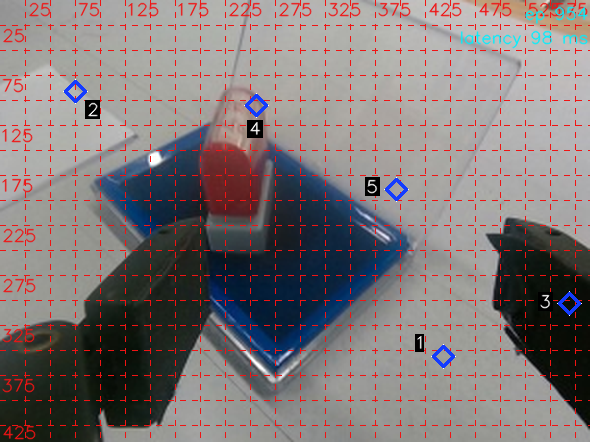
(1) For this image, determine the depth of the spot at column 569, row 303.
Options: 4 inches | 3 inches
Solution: 3 inches
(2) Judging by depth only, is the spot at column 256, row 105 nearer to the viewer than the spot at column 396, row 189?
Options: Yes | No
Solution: Yes
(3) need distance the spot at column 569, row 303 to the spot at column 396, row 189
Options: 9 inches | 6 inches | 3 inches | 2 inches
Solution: 6 inches
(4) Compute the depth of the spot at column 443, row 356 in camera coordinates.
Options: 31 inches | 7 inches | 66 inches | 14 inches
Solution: 7 inches
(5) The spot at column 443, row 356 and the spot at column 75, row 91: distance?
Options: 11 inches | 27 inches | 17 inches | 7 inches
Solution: 11 inches
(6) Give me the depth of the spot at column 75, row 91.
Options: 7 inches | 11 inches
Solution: 11 inches
